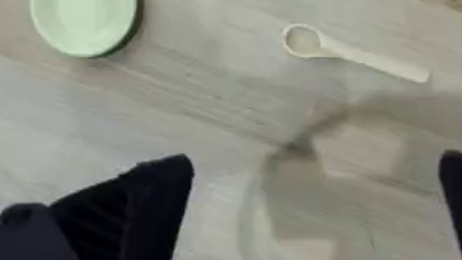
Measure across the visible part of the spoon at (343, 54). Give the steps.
Actual span ≈ 10.9 cm
Edge pixels: (284, 35), (425, 82)
Apparent span = √((425 - 284)² + (82 - 35)²) = 149 px
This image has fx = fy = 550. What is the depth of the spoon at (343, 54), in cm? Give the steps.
Distance = focal length × actual span / apparent span = 550 × 10.9 / 149 = 40.2 cm
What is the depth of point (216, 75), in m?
0.409
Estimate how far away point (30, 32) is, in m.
0.415
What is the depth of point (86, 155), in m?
0.415
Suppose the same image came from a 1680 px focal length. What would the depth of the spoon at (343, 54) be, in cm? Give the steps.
Distance = focal length × actual span / apparent span = 1680 × 10.9 / 149 = 122.9 cm
